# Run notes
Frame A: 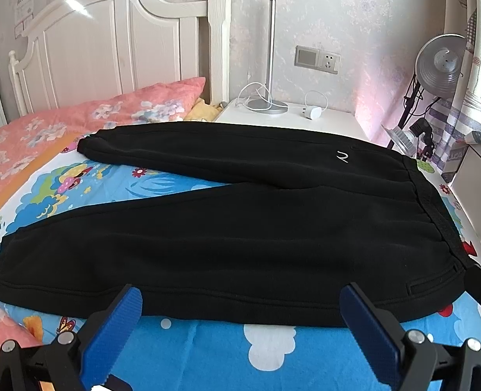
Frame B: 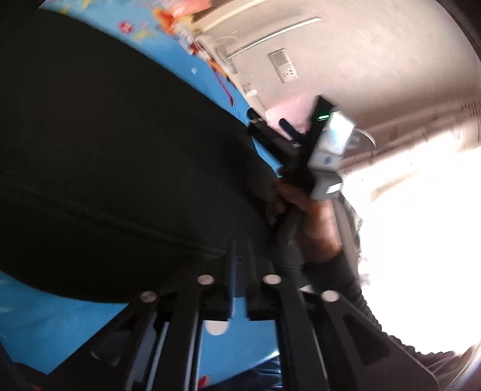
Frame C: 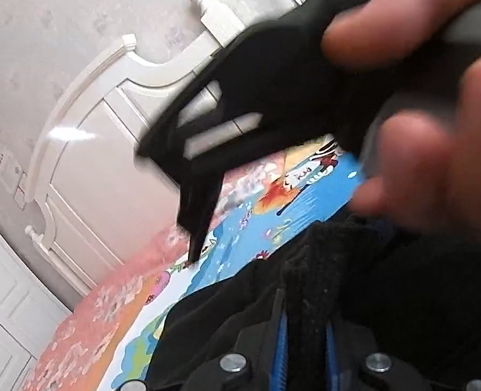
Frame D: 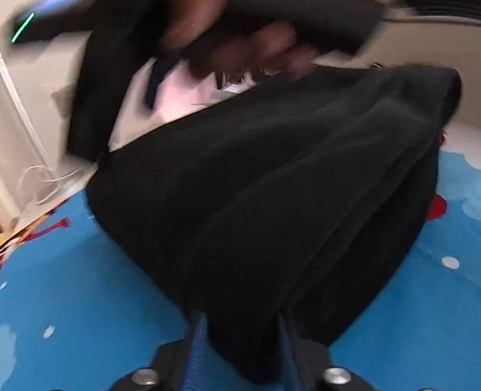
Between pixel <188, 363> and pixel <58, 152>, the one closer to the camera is pixel <188, 363>.
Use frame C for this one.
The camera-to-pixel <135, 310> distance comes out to 65 centimetres.
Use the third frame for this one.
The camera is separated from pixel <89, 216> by 136 centimetres.
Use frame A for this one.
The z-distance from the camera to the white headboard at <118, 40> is 84 centimetres.
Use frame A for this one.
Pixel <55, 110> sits 100 centimetres from the camera.
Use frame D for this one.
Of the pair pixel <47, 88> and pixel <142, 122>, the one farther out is pixel <142, 122>.
